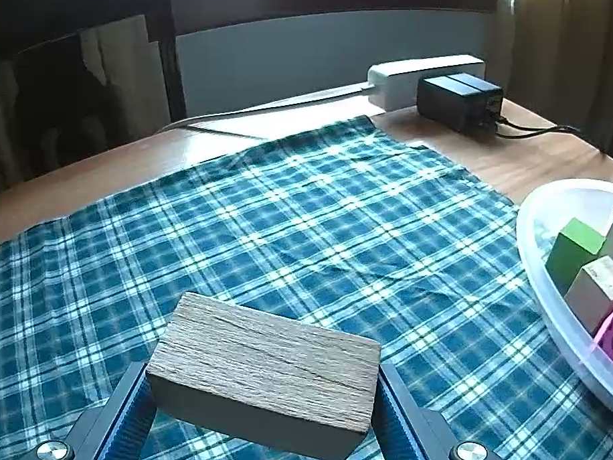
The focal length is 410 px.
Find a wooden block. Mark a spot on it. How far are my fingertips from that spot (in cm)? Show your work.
Where the fingertips would meet: at (258, 369), depth ≈ 13.1 cm
Wooden block: at (234, 370), depth ≈ 10.3 cm
Forward = object depth - fingertip depth = 10.3 - 13.1 = -2.8 cm
Right of the fingertips ≈ -0.6 cm
Down from the fingertips ≈ -0.7 cm
Total distance = √(forward² + right² + down²) = √((-2.8)² + (-0.6)² + (-0.7)²) = 2.9 cm
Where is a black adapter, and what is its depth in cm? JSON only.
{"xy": [461, 102], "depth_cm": 35.1}
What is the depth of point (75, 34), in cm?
48.2
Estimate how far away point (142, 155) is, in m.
0.385
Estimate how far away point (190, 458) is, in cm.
16.1
